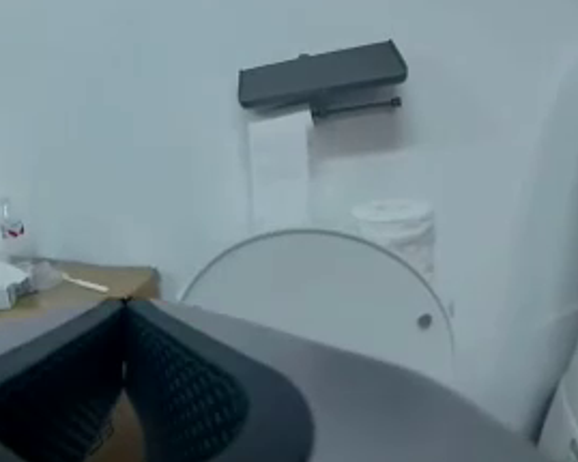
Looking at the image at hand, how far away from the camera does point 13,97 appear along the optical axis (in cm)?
62.6

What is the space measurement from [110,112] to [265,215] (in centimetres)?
41.5

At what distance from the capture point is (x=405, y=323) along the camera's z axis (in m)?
0.366

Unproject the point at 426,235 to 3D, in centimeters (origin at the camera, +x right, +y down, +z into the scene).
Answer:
(14.8, 0.8, 38.0)

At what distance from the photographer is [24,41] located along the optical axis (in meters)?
0.576

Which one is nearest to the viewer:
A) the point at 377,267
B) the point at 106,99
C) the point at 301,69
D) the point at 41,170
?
the point at 377,267

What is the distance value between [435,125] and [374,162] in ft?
0.392

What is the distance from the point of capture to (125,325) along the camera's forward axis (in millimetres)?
99

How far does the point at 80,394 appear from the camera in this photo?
0.081m

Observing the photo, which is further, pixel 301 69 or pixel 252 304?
pixel 301 69

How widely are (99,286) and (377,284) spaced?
20.39 inches

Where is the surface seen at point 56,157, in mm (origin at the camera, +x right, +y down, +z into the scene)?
(-569, -164, 658)

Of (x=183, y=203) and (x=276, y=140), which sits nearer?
(x=276, y=140)

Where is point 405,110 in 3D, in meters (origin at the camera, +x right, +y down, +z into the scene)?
(0.208, -0.191, 0.570)

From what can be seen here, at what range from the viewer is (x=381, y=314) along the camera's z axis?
1.210ft

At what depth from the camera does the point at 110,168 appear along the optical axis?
64.9 centimetres

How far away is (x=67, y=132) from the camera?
636 millimetres

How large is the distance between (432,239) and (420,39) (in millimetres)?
356

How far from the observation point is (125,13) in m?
0.545

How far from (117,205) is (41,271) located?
9.19 inches

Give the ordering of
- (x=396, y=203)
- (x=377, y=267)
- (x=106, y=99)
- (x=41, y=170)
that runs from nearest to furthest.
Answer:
(x=377, y=267) < (x=396, y=203) < (x=106, y=99) < (x=41, y=170)

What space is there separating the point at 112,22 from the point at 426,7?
0.646 m

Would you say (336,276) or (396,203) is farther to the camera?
(396,203)
